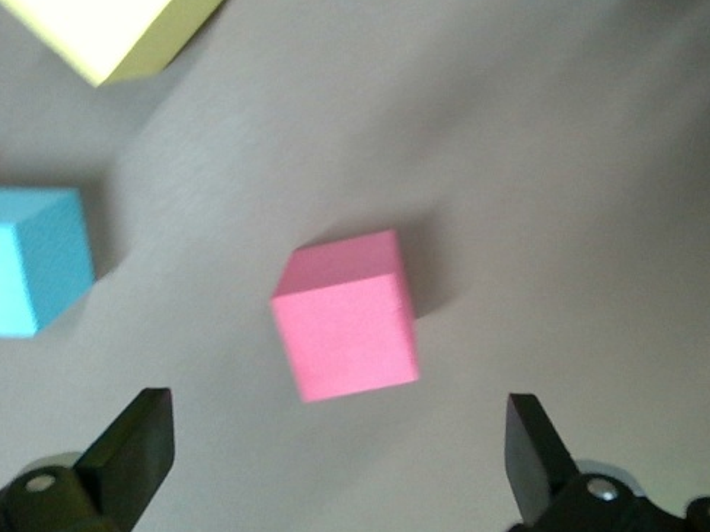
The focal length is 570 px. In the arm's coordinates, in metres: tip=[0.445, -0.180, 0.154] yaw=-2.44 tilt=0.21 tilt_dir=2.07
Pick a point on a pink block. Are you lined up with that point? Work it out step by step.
Pink block: at (340, 300)
Where the gripper would land: (364, 270)
Error right in the image ≈ -0.011 m
Error up in the image ≈ -0.012 m
Image right, in the arm's axes = (cos(yaw), sin(yaw)) = (cos(-2.44), sin(-2.44)) = (-0.764, -0.645)
Image up, in the arm's axes = (-sin(yaw), cos(yaw)) = (0.645, -0.764)
Move = error right × image right + error up × image up = -0.011 × (-0.764, -0.645) + (-0.012) × (0.645, -0.764) = (0.001, 0.016) m
New position = tip + move = (0.445, -0.180) + (0.001, 0.016) = (0.446, -0.164) m
Distance to move = √(0.001² + 0.016²) = 0.016 m
Lined up (within 0.02 m)? 0.016 < 0.02, so yes
